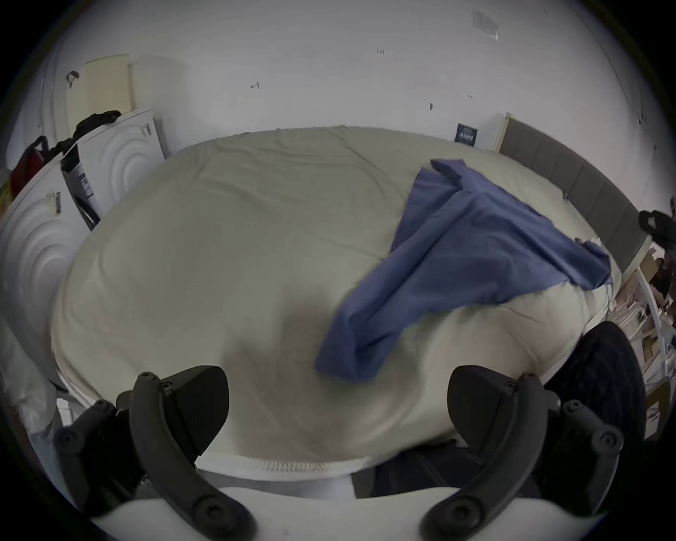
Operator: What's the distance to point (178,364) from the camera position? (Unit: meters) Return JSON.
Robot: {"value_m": 0.136}
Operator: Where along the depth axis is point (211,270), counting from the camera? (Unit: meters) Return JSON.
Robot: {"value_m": 0.209}
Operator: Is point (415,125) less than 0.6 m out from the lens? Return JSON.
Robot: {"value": false}
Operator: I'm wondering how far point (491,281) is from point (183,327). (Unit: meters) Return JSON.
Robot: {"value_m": 0.353}
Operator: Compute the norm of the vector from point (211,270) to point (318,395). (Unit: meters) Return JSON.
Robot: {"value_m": 0.182}
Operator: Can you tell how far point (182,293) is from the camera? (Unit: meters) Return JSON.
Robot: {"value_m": 0.186}
